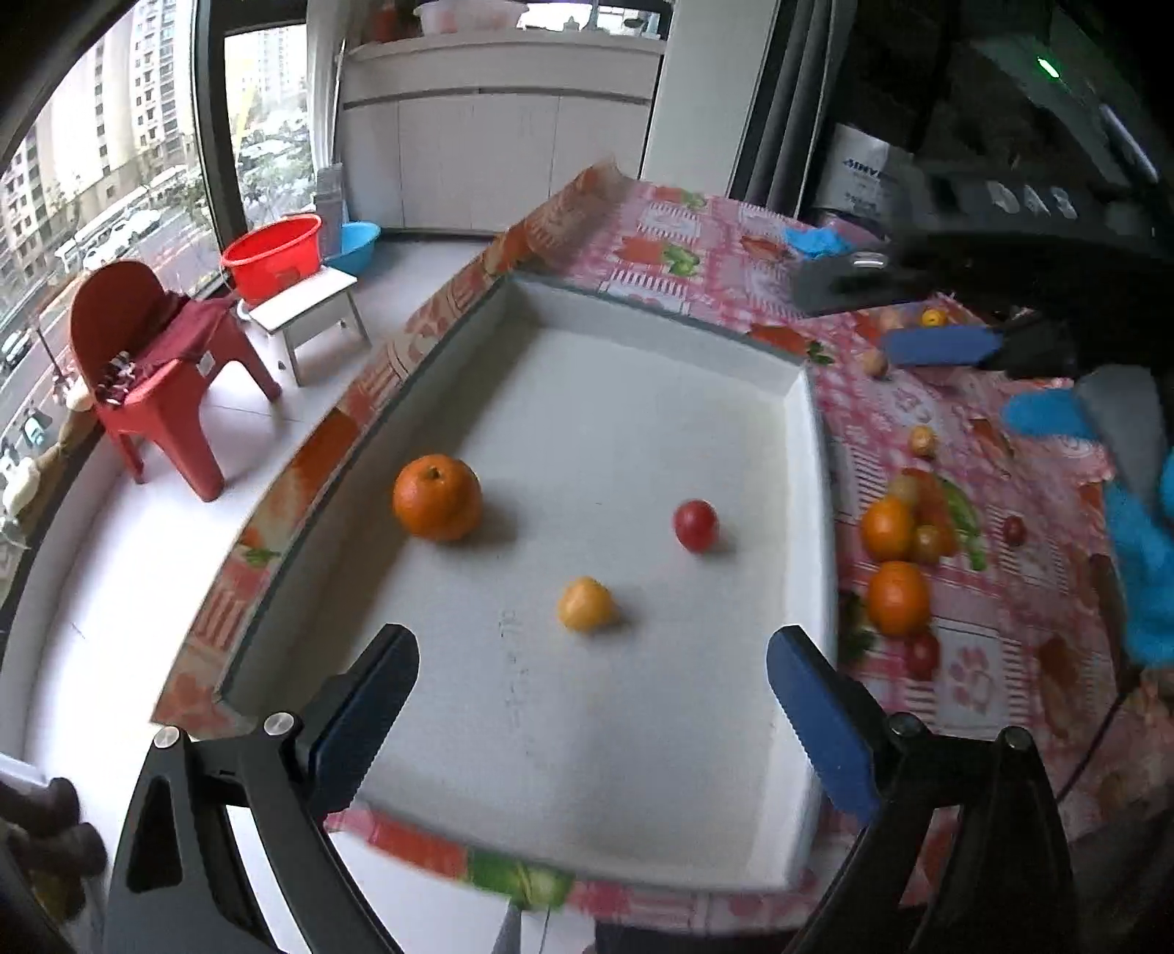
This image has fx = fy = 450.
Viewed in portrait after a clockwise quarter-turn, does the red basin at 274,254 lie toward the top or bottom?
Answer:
Top.
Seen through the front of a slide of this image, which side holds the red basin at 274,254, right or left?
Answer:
Left.
